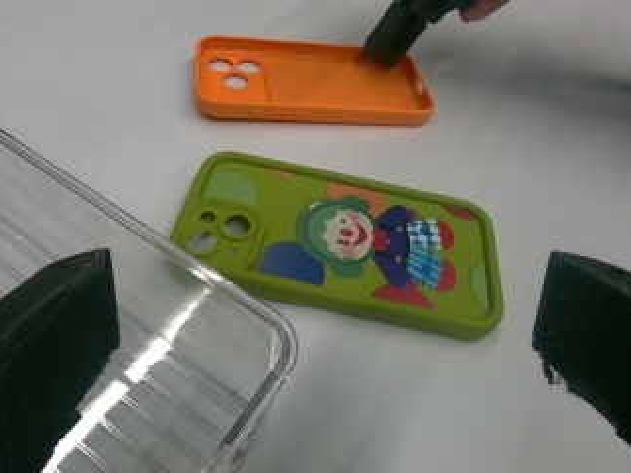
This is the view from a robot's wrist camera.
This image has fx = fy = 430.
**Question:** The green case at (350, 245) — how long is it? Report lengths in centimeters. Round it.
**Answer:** 15

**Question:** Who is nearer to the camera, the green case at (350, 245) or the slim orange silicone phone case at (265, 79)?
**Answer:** green case

